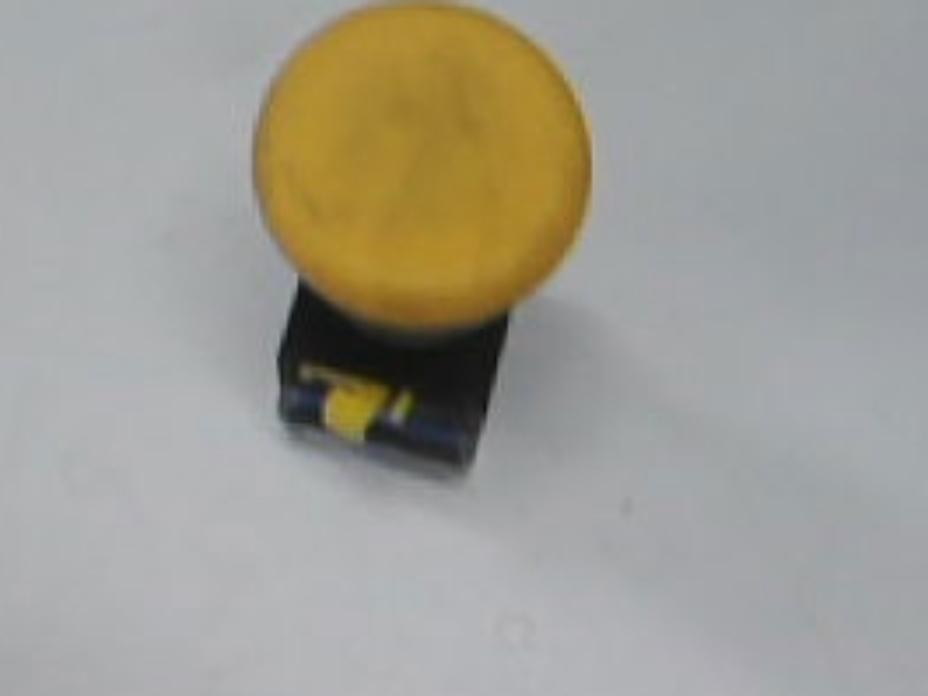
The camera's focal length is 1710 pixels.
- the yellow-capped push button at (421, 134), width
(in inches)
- 1.5 in
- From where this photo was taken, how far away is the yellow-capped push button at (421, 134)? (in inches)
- 7.6 in
